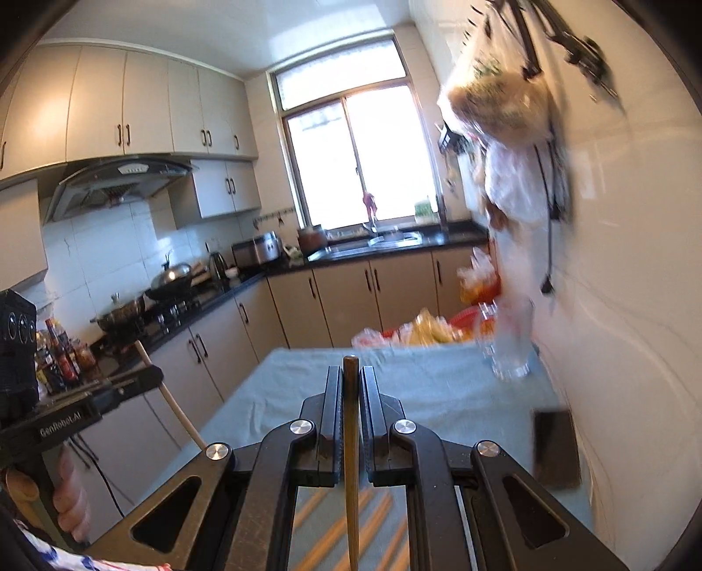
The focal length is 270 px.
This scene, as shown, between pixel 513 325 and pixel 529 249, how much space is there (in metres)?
0.466

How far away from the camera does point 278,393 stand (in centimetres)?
58.3

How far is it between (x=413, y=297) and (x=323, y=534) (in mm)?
1420

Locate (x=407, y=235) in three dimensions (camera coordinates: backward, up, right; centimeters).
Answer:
(-177.1, 46.5, 41.6)

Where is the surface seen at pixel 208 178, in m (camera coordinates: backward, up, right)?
(-1.562, 0.871, -0.962)

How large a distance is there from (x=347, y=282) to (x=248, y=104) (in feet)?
6.190

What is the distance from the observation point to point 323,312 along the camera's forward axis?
1.780 meters

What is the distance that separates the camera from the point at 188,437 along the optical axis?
1.010 meters

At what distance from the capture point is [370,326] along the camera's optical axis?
5.661 ft

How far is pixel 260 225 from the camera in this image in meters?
2.250

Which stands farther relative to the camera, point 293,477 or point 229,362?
point 229,362

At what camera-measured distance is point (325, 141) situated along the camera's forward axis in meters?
1.945

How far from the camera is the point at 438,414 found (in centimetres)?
42.6

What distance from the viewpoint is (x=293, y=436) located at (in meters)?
0.074

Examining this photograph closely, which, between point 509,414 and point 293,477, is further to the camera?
point 509,414

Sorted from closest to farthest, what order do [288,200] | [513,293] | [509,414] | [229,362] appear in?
1. [509,414]
2. [513,293]
3. [229,362]
4. [288,200]

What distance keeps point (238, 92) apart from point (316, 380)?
2432 mm

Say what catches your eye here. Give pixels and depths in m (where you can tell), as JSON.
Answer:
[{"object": "black phone", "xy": [555, 448], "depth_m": 0.264}, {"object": "glass mug", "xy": [509, 352]}]
